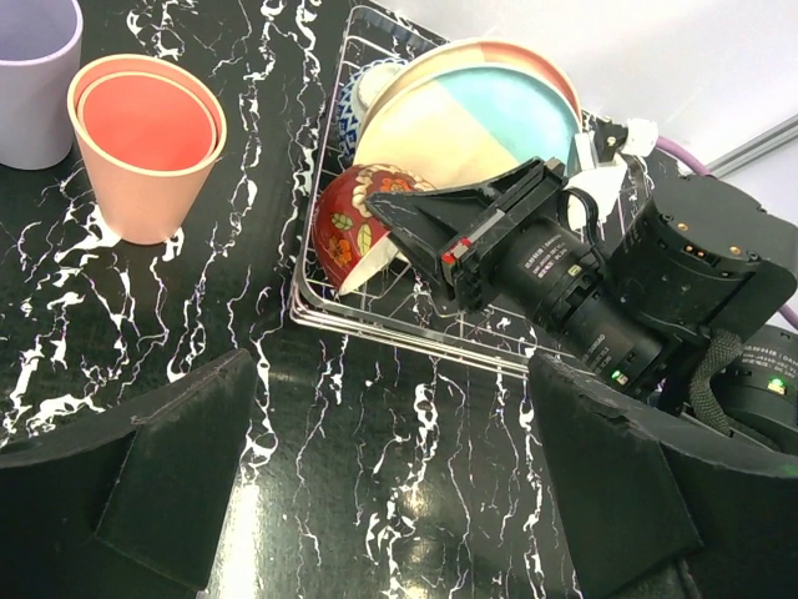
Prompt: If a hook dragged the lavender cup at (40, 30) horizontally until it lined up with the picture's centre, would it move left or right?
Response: right

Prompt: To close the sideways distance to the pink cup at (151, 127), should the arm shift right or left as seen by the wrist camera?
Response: left

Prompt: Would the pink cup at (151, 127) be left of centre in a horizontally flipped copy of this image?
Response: no

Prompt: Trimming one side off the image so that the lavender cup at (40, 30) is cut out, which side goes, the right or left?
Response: left

